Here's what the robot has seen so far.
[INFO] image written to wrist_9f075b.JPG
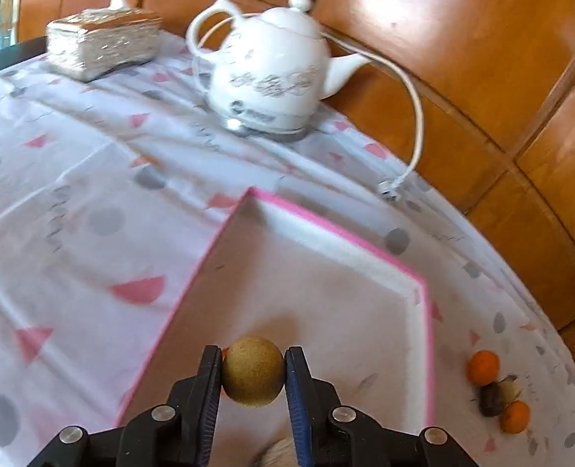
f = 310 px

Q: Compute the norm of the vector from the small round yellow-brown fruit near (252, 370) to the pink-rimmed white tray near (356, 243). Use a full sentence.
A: The real-world distance between the small round yellow-brown fruit near (252, 370) and the pink-rimmed white tray near (356, 243) is approximately 19.0 centimeters.
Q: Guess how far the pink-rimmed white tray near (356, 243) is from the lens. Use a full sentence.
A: The camera sees the pink-rimmed white tray near (356, 243) at a depth of 26.9 centimeters.
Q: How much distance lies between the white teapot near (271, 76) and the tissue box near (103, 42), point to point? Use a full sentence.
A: The distance from the white teapot near (271, 76) to the tissue box near (103, 42) is 26.9 centimeters.
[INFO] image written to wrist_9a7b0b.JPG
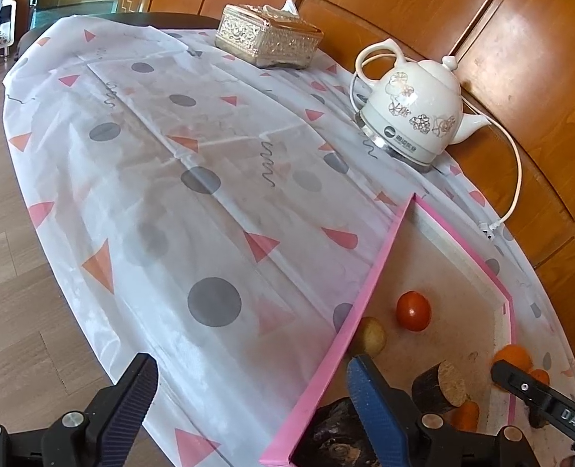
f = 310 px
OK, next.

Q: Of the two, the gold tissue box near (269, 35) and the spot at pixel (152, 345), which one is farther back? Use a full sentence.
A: Of the pair the gold tissue box near (269, 35) and the spot at pixel (152, 345), the one farther out is the gold tissue box near (269, 35).
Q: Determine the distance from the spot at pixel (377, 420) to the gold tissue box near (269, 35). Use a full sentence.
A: distance from the spot at pixel (377, 420) to the gold tissue box near (269, 35) is roughly 53.3 centimeters
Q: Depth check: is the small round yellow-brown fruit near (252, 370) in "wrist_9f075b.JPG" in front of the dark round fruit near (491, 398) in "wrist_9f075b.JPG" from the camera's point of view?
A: yes
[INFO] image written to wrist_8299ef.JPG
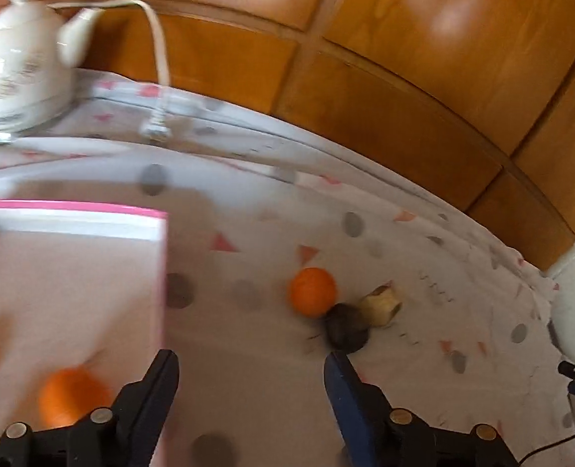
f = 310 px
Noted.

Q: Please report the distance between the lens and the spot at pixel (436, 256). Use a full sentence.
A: From the lens, the spot at pixel (436, 256) is about 37.9 centimeters away.
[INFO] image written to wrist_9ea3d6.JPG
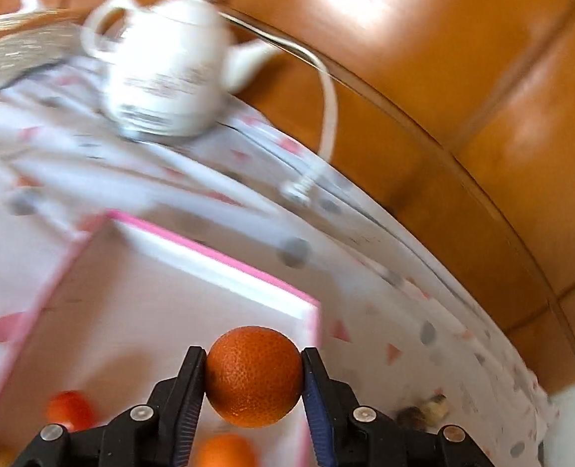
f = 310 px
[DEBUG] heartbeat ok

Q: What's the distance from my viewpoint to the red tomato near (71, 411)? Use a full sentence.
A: The camera sees the red tomato near (71, 411) at a depth of 11.2 centimeters.
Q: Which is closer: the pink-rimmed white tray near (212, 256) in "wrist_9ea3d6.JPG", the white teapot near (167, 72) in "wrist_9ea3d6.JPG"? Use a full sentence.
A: Between the pink-rimmed white tray near (212, 256) in "wrist_9ea3d6.JPG" and the white teapot near (167, 72) in "wrist_9ea3d6.JPG", the one more in the foreground is the pink-rimmed white tray.
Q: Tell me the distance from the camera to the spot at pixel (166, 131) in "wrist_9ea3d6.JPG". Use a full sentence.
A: The spot at pixel (166, 131) in "wrist_9ea3d6.JPG" has a depth from the camera of 32.5 centimeters.
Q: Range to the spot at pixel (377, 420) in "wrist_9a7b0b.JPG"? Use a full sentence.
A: The spot at pixel (377, 420) in "wrist_9a7b0b.JPG" is at a depth of 8.0 centimeters.
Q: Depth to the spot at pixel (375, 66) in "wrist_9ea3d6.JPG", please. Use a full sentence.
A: The camera's distance to the spot at pixel (375, 66) in "wrist_9ea3d6.JPG" comes out to 35.4 centimeters.
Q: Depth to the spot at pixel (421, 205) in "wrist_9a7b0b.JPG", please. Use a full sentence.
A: The distance from the camera to the spot at pixel (421, 205) in "wrist_9a7b0b.JPG" is 32.1 centimeters.
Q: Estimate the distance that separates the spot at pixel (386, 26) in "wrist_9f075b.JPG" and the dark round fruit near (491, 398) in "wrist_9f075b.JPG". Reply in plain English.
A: Straight-line distance, the spot at pixel (386, 26) in "wrist_9f075b.JPG" to the dark round fruit near (491, 398) in "wrist_9f075b.JPG": 50.5 centimeters.
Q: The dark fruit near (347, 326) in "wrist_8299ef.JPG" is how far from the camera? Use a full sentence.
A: The distance from the camera to the dark fruit near (347, 326) in "wrist_8299ef.JPG" is 23.2 centimeters.
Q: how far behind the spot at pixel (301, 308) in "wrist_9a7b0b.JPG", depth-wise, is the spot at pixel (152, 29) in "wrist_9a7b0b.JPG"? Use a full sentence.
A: The depth offset of the spot at pixel (152, 29) in "wrist_9a7b0b.JPG" relative to the spot at pixel (301, 308) in "wrist_9a7b0b.JPG" is 25.0 centimeters.
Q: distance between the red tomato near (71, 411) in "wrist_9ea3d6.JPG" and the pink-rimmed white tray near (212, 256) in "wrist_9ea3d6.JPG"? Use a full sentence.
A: Measured in 3D, the distance from the red tomato near (71, 411) in "wrist_9ea3d6.JPG" to the pink-rimmed white tray near (212, 256) in "wrist_9ea3d6.JPG" is 15.1 centimeters.
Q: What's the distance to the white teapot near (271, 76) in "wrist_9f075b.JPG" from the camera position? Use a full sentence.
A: The image puts the white teapot near (271, 76) in "wrist_9f075b.JPG" at a depth of 32.6 centimeters.
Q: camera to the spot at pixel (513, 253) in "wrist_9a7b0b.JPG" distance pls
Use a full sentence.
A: Relative to the camera, the spot at pixel (513, 253) in "wrist_9a7b0b.JPG" sits at a depth of 46.5 centimeters.
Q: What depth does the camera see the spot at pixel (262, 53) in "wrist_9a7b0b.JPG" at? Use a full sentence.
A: The spot at pixel (262, 53) in "wrist_9a7b0b.JPG" lies at roughly 46.1 centimeters from the camera.
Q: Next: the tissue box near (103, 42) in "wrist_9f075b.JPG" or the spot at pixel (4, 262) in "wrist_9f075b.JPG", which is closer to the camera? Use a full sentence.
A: Out of the tissue box near (103, 42) in "wrist_9f075b.JPG" and the spot at pixel (4, 262) in "wrist_9f075b.JPG", closest to the camera is the spot at pixel (4, 262) in "wrist_9f075b.JPG".
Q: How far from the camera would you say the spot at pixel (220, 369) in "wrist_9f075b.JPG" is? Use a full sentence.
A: The camera is separated from the spot at pixel (220, 369) in "wrist_9f075b.JPG" by 9.7 centimeters.
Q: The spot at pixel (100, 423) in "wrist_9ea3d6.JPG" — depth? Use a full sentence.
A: The camera's distance to the spot at pixel (100, 423) in "wrist_9ea3d6.JPG" comes out to 13.3 centimeters.
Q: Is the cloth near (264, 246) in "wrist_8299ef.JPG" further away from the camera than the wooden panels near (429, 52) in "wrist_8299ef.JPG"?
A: no
